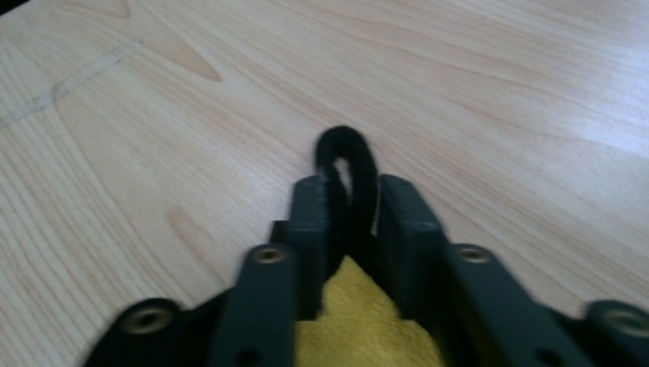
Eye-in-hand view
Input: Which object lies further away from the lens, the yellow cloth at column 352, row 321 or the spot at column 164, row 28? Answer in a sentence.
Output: When the yellow cloth at column 352, row 321 and the spot at column 164, row 28 are compared by camera distance, the farther is the spot at column 164, row 28.
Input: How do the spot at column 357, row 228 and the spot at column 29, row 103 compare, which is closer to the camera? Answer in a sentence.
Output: Of the spot at column 357, row 228 and the spot at column 29, row 103, the camera is closer to the spot at column 357, row 228.
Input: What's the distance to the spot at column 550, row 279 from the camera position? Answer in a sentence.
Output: From where the picture was taken, the spot at column 550, row 279 is about 10.4 centimeters away.
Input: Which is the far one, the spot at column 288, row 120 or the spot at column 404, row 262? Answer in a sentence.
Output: Out of the spot at column 288, row 120 and the spot at column 404, row 262, the one further from the camera is the spot at column 288, row 120.
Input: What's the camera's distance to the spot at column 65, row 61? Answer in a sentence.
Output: The distance from the camera to the spot at column 65, row 61 is 15.9 centimeters.
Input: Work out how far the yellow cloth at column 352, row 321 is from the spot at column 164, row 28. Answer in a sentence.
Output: From the yellow cloth at column 352, row 321 to the spot at column 164, row 28 it is 16.5 centimeters.
